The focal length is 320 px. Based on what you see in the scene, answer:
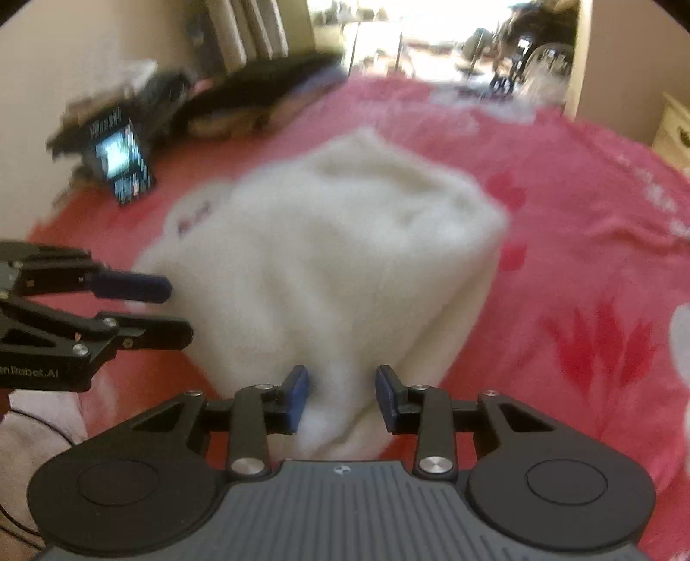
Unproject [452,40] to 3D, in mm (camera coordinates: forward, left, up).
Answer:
(2141, -1010, 2372)

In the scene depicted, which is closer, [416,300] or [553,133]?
[416,300]

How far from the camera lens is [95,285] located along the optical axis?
0.491ft

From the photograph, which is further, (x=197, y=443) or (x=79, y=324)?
(x=79, y=324)

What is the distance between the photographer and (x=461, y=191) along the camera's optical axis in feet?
0.800

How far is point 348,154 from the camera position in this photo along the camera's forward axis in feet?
0.945

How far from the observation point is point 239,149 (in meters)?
0.432

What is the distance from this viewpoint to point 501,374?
20.9cm

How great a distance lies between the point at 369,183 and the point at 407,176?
37mm

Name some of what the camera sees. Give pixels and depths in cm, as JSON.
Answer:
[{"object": "red flowered bedspread", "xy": [582, 216], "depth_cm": 28.7}, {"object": "folded white fluffy garment", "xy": [345, 242], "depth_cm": 20.0}, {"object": "lit phone", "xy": [123, 164], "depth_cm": 39.6}]

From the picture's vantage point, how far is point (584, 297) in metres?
0.232

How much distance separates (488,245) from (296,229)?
0.131m

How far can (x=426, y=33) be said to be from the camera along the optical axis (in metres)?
2.195

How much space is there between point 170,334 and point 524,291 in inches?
10.32

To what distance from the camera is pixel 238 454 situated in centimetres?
6.0

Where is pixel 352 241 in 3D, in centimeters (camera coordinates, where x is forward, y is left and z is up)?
(19.9, -0.6, 3.4)

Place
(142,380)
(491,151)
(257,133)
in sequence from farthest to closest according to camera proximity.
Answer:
(257,133), (491,151), (142,380)

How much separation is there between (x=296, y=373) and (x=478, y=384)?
0.480 feet
